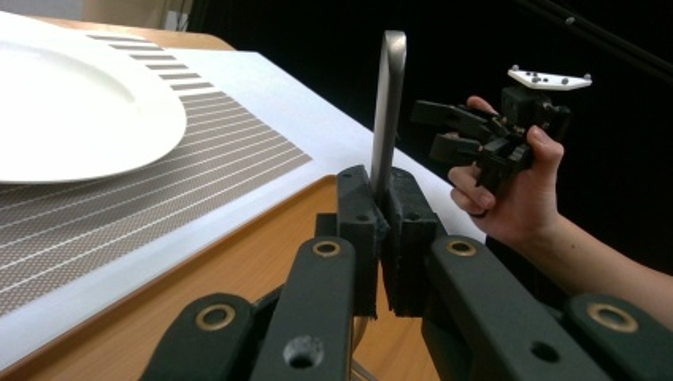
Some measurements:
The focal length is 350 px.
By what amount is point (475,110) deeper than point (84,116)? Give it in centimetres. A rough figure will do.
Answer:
10 cm.
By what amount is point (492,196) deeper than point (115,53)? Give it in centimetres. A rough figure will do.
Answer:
5 cm.
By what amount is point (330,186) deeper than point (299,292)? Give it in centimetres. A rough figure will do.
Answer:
32 cm.
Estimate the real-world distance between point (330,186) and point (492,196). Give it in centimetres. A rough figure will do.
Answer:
17 cm.
